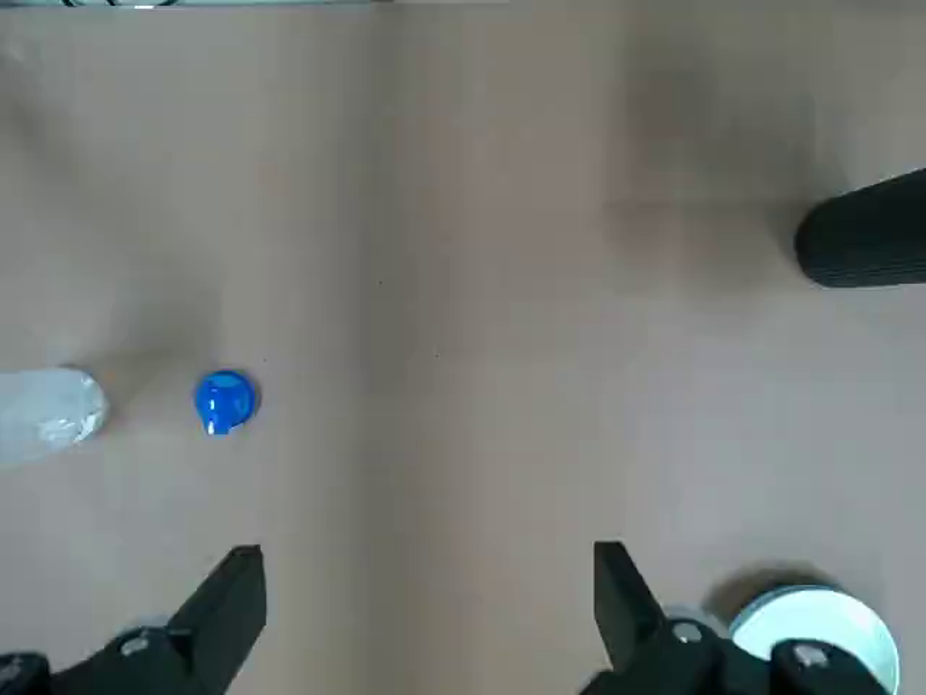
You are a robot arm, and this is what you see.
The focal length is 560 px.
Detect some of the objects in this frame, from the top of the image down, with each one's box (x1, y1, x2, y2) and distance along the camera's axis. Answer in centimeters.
1. clear plastic bottle: [0, 368, 109, 469], 54.2 cm
2. blue plastic cap: [194, 371, 256, 436], 60.3 cm
3. white cup: [729, 586, 900, 695], 61.5 cm

